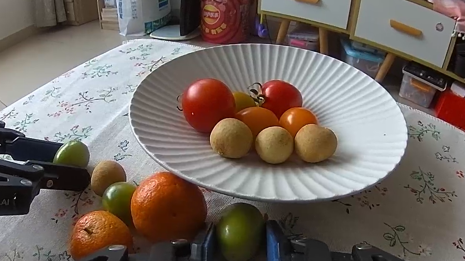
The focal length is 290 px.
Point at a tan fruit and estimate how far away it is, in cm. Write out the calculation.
Pixel: (315, 142)
Endpoints: (294, 138), (335, 150)
Size in the image = sqrt((335 - 294)^2 + (150 - 138)^2) = 43 px
True size: about 2.7 cm
Distance = focal length * true size / size in the image = 290 * 2.7 / 43 = 18.2 cm
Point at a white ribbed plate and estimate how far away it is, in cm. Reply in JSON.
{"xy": [349, 102], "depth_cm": 23.0}
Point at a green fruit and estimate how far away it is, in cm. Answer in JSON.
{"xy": [73, 153], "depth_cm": 18.5}
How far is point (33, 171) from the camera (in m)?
0.14
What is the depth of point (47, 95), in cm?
29.0
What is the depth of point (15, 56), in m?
1.32
